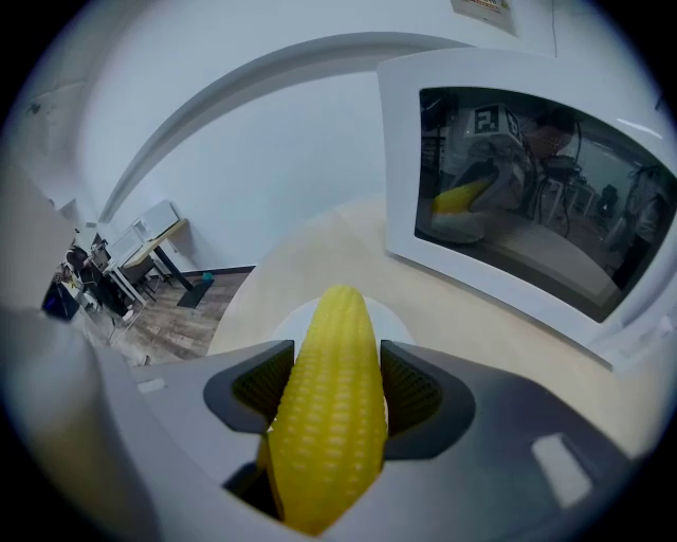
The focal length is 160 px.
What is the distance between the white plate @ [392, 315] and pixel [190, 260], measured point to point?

226.0 centimeters

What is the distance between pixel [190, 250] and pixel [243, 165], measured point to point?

124.1 centimeters

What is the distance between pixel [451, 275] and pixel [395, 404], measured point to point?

17.1 centimeters

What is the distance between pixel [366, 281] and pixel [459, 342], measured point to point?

14.2 centimeters

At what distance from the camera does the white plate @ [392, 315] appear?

17.4 centimeters

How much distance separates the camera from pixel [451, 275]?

18.4 centimeters

